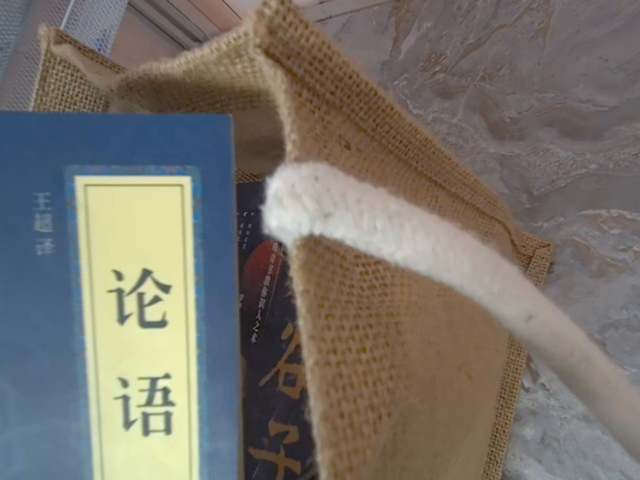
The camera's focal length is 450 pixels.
Where along the depth axis is the point at column 385, row 101, counting from the camera? Reply in plain English. -> 0.107 m from the camera.
quick q: the point at column 573, row 237 under 0.12 m from the cam? -> No.
Which is farther away in this picture, the point at column 537, row 45 or the point at column 342, row 243? Reply in plain English. -> The point at column 537, row 45.
For the log: distance between the point at column 301, row 263 and the point at column 342, row 243? Reply in plain English. -> Around 0.011 m, point to point.
How far away does the point at column 197, row 28 sit from the point where this was shot? Reply in plain English. -> About 0.669 m.
